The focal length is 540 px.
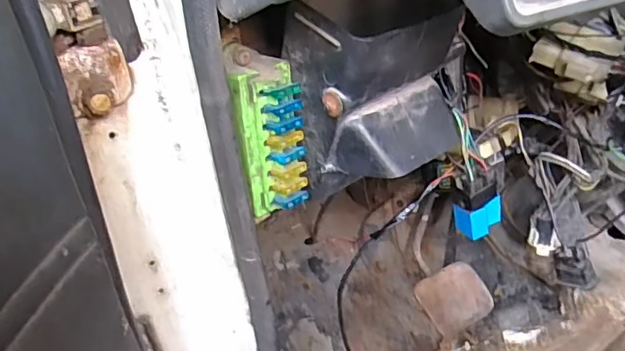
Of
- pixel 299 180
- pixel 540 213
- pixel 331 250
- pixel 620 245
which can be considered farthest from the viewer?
pixel 620 245

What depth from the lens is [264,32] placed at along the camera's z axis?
0.352 m

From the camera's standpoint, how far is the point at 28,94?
0.180 meters

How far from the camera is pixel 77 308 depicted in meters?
0.213

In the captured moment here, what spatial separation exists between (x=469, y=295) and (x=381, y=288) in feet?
0.601

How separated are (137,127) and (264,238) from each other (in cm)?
37.4

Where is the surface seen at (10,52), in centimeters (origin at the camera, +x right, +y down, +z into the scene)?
(-9.4, -3.8, 16.9)

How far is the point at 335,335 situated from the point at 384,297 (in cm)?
7.8

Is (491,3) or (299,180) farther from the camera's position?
(299,180)

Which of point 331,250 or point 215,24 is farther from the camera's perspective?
point 331,250

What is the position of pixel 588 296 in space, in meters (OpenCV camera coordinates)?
(0.327, 0.143, 0.646)

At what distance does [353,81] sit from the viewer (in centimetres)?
28.8

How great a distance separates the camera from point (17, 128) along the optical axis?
0.177 metres

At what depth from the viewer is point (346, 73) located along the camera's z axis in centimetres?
28.6

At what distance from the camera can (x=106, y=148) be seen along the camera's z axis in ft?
0.954

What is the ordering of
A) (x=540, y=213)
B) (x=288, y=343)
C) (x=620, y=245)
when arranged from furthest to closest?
1. (x=620, y=245)
2. (x=288, y=343)
3. (x=540, y=213)

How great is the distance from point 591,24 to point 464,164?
129 millimetres

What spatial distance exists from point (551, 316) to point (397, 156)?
38.9 cm

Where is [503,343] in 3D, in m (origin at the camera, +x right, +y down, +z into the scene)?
(0.208, 0.183, 0.593)

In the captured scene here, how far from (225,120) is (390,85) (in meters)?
0.095

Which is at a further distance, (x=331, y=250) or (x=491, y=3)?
(x=331, y=250)

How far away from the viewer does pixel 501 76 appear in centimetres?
46.5

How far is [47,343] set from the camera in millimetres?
195
